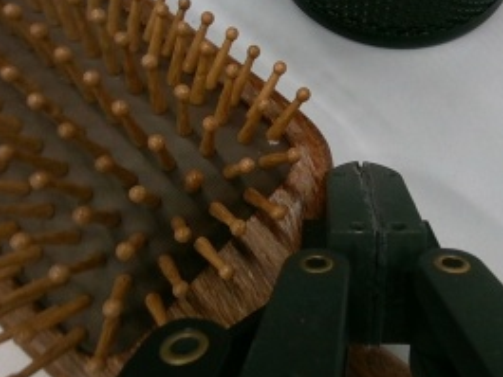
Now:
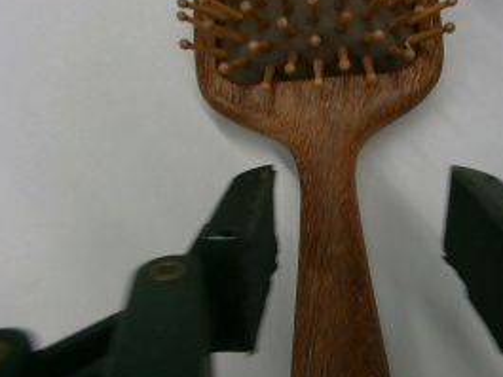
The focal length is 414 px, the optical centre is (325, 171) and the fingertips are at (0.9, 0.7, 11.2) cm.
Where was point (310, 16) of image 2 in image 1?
[147, 207]
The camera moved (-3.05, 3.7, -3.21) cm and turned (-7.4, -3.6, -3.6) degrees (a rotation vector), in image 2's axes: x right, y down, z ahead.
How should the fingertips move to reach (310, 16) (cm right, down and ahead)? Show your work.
In image 1: (147, 207)
Lens distortion: small
Corrected for the turn = (147, 207) rotated by (7.4, 3.6, 3.6) degrees = (177, 143)
Disparity in x = 177 − 310 = -133 px
Pixels from centre = 177 − 325 = -148 px
Depth = (focal length × move right − pixels from centre × move ahead) / disparity = (414 × (-3.05) − (-148) × (-3.21)) / (-133) = (-1262.7 − 475.08) / (-133) = -1737.78 / (-133) = 13.1 cm
Right of the camera = (x − centre x) × depth / focal length = (310 − 325) × 13.1 / 414 = -0.5 cm
Down from the camera = (y − centre y) × depth / focal length = (16 − 171) × 13.1 / 414 = -4.9 cm
Offset = (right, down, depth) − fingertips = (-0.5, -4.9, 13.1) − (0.9, 0.7, 11.2) = (-1.4, -5.6, 1.9) cm
Between the fingers? no
